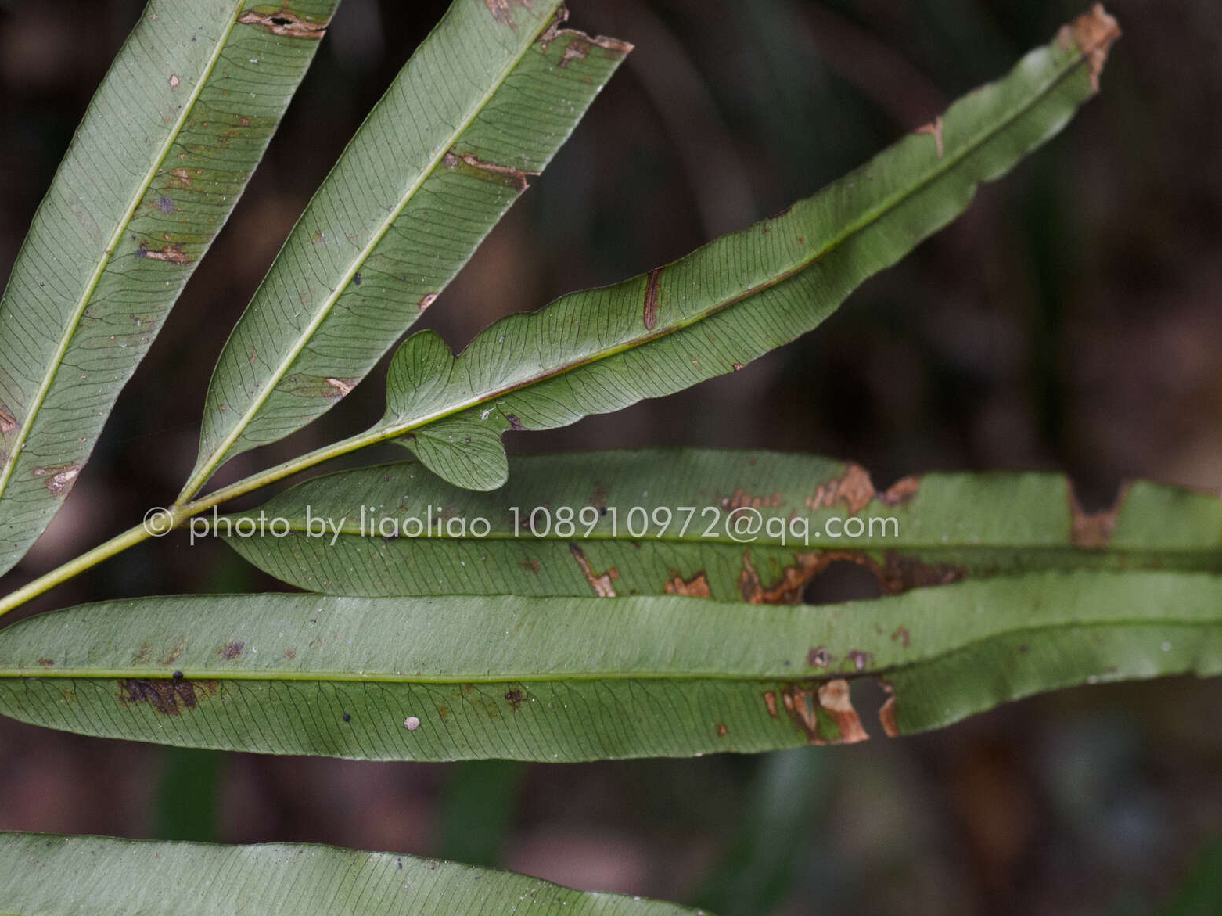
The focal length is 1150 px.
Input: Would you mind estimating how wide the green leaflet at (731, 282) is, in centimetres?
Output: 1.8 centimetres
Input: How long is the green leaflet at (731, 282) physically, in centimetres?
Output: 12.5 centimetres
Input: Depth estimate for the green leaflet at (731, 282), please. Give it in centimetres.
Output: 17.3 centimetres
